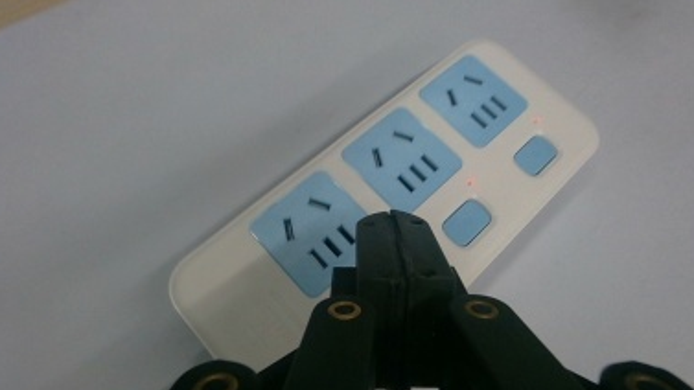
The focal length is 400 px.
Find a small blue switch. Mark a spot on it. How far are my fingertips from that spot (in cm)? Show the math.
Where the fingertips would meet: pixel (385, 245), depth ≈ 11.4 cm
Small blue switch: pixel (470, 219), depth ≈ 14.2 cm
Ahead = object depth - fingertip depth = 14.2 - 11.4 = 2.8 cm
Right of the fingertips ≈ 3.2 cm
Down from the fingertips ≈ -0.7 cm
Total distance = √(ahead² + right² + down²) = √(2.8² + 3.2² + (-0.7)²) = 4.3 cm
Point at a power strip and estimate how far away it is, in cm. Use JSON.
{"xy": [466, 151], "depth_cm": 15.1}
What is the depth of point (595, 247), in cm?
17.5
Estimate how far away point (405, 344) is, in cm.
8.0
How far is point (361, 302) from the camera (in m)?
0.074
